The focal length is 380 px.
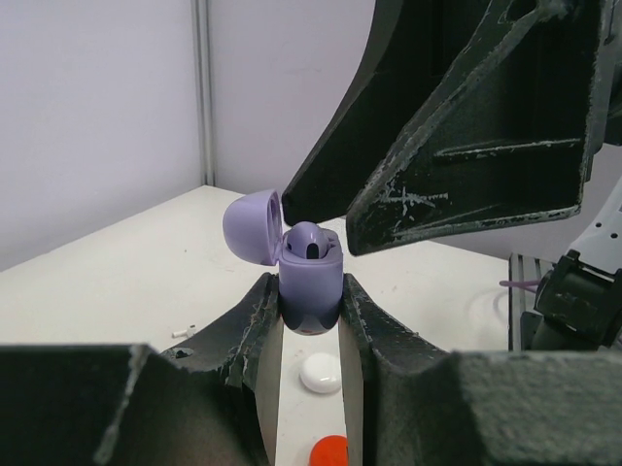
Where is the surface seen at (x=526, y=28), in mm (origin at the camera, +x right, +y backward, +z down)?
(59, -104, -57)

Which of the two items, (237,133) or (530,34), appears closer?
(530,34)

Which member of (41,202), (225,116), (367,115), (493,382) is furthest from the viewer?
(225,116)

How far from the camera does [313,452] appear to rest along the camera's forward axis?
333 millimetres

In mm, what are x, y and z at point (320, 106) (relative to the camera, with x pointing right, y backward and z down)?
(18, -795, -273)

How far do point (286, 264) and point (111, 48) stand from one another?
72.6 centimetres

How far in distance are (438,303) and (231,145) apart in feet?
2.010

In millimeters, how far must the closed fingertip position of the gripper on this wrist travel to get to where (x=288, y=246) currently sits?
33

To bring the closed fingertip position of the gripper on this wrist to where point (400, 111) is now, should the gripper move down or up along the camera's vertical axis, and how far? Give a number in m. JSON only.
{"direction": "up", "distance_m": 0.069}

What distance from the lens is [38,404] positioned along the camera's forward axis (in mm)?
31

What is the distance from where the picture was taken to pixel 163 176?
0.847 meters

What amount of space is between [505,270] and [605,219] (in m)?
0.301

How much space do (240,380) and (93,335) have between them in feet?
1.583

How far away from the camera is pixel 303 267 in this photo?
0.111m

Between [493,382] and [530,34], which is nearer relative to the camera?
[493,382]

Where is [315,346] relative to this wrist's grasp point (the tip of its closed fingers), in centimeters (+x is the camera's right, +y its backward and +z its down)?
(0.5, -32.5, 11.8)

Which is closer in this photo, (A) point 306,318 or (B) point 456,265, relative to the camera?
(A) point 306,318

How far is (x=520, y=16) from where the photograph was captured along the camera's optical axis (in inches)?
4.16

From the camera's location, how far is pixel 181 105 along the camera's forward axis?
2.764 ft

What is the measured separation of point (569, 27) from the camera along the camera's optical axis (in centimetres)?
11.0

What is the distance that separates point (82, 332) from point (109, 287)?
3.79 inches

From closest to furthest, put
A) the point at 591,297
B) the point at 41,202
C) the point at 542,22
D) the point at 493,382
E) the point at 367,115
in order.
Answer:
the point at 493,382, the point at 542,22, the point at 367,115, the point at 591,297, the point at 41,202

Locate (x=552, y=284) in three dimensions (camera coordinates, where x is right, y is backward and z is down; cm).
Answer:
(26.3, -41.1, 5.3)

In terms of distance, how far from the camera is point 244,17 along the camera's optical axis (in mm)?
791

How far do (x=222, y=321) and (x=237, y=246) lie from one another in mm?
30

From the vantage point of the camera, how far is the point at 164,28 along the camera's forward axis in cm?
75.2

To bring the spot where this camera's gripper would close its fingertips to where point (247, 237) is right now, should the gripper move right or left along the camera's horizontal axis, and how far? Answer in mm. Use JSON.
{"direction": "left", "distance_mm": 20}
